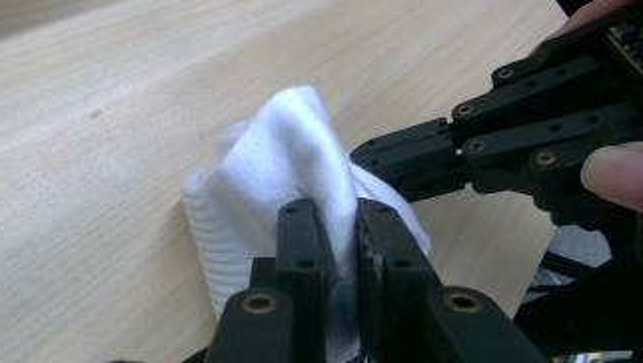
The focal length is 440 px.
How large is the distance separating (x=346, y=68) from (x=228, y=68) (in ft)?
0.221

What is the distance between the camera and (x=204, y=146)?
0.168 meters

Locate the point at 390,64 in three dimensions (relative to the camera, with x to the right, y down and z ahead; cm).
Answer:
(3.8, -6.5, 24.9)

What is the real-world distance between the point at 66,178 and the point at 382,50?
178 mm

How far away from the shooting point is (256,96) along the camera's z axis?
190 millimetres

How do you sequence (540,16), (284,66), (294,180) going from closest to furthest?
(294,180) → (284,66) → (540,16)

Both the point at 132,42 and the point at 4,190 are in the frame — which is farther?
the point at 132,42

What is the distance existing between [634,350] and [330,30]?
15.37 inches

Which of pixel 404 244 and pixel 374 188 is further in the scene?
pixel 374 188

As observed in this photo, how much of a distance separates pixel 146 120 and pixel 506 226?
0.662ft

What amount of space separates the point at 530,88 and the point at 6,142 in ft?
0.570

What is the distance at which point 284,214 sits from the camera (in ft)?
0.317

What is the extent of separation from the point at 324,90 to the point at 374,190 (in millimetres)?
93

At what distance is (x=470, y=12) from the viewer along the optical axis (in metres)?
0.322

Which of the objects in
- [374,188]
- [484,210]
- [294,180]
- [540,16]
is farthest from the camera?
[540,16]

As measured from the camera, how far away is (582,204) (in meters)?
0.137

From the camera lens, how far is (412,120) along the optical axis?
0.242 meters

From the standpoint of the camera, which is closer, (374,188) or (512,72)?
(374,188)

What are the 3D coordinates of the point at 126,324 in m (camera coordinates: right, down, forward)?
(-0.061, 0.045, 0.131)

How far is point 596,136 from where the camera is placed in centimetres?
12.8

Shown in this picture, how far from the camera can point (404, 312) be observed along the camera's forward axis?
0.075 metres

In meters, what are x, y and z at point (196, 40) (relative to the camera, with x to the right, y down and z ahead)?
(-0.053, -0.059, 0.184)

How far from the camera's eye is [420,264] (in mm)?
77
